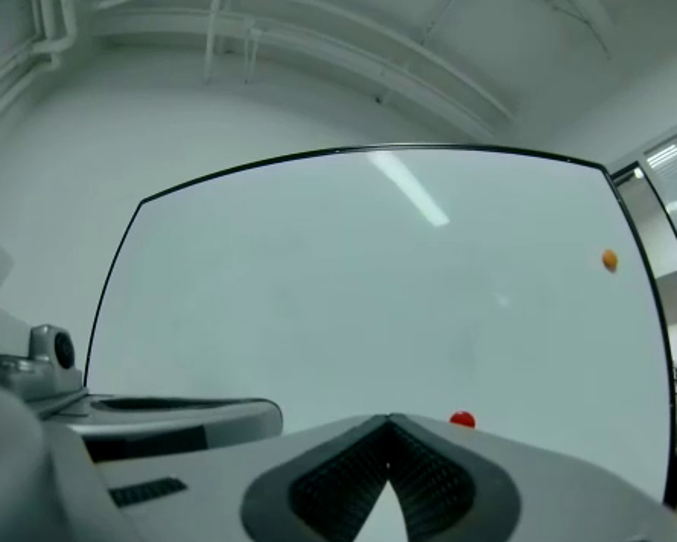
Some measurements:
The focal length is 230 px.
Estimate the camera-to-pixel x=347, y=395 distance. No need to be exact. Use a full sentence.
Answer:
The range from the camera to pixel x=347, y=395 is 9 inches.
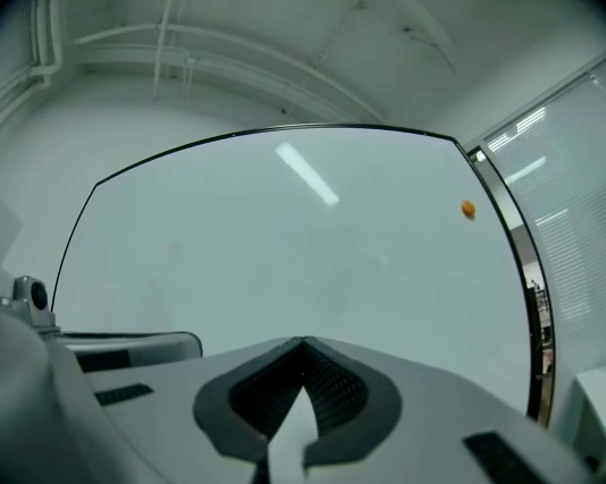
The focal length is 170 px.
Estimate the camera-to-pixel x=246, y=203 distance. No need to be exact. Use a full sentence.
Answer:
The range from the camera to pixel x=246, y=203 is 10 inches.
